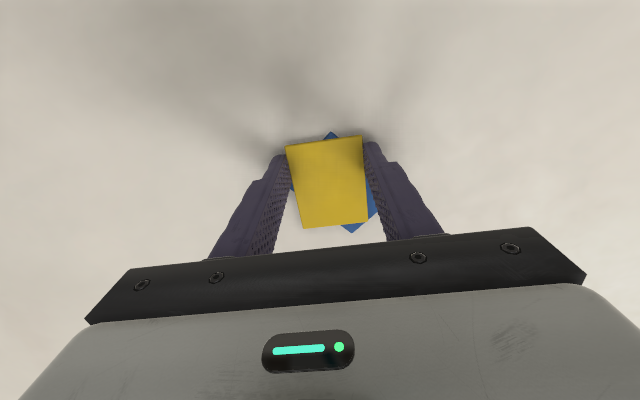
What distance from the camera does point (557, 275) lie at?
0.195 feet

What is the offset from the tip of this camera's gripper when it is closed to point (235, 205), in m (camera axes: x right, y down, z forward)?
(-0.081, 0.035, 0.025)

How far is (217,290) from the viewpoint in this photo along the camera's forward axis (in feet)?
0.236

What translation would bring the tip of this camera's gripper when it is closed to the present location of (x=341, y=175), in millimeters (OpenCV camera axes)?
(13, 10, 2)

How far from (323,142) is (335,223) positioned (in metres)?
0.076

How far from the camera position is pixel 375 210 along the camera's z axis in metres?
0.228

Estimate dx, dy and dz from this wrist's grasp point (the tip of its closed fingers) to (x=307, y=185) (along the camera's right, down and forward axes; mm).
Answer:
(-15, 18, 7)

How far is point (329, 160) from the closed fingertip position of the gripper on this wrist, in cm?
0.5

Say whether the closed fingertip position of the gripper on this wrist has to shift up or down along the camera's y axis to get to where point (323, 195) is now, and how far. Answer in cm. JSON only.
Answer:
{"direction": "down", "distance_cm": 2.6}

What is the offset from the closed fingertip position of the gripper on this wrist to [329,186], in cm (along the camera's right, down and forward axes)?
(0.3, 1.9, 0.7)

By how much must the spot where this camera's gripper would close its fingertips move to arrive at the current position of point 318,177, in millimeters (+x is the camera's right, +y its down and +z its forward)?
(-6, 12, 3)

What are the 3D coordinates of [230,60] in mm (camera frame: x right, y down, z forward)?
(-60, -93, 172)

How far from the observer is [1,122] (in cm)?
19.6

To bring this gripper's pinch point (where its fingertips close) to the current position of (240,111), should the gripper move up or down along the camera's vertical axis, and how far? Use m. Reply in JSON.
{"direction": "up", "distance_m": 0.035}

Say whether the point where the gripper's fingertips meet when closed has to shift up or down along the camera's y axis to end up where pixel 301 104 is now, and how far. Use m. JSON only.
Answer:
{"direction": "up", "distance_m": 0.039}

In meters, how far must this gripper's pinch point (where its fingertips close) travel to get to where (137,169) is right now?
0.157

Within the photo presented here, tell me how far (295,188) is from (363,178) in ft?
0.186

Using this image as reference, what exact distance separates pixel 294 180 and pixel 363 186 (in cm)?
5.7

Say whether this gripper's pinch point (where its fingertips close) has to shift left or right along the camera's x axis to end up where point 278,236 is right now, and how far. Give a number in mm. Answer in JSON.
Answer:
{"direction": "left", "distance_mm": 45}

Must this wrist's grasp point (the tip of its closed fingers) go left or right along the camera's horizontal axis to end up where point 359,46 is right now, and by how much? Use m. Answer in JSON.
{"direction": "right", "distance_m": 0.021}
